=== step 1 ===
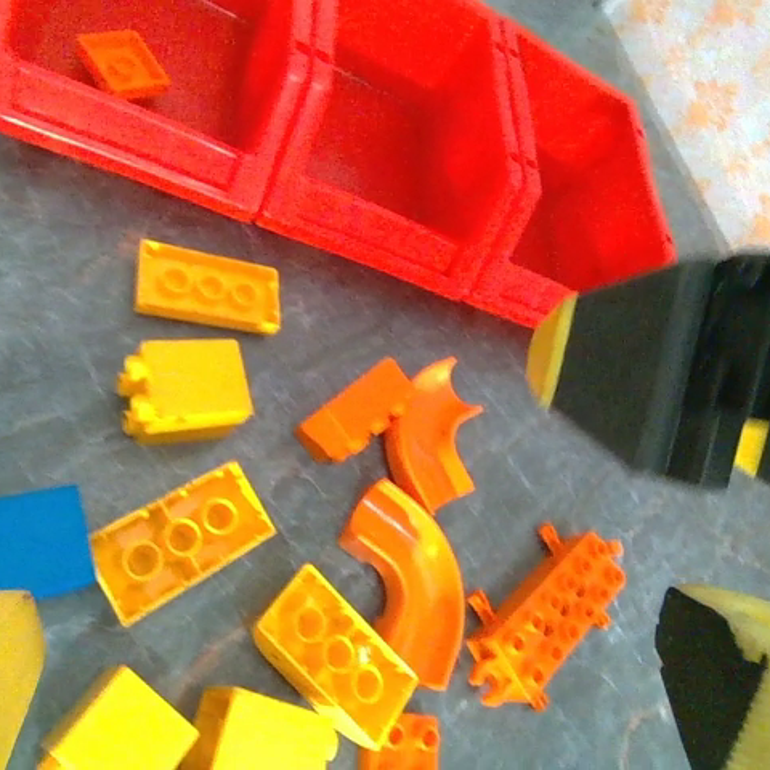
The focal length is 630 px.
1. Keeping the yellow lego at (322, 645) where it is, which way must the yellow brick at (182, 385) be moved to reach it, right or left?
right
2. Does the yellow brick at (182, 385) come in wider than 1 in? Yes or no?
yes
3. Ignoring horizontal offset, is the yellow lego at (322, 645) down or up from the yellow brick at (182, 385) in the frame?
down
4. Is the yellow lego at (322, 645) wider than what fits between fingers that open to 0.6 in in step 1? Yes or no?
yes
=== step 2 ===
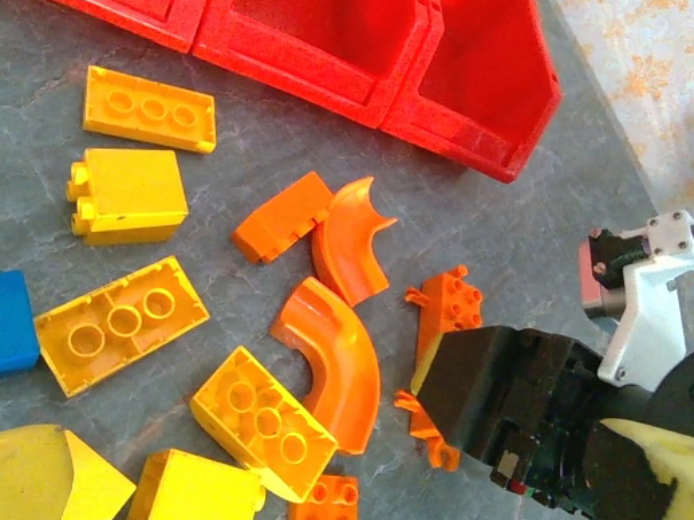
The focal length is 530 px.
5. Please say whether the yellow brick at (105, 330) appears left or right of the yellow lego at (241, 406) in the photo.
left
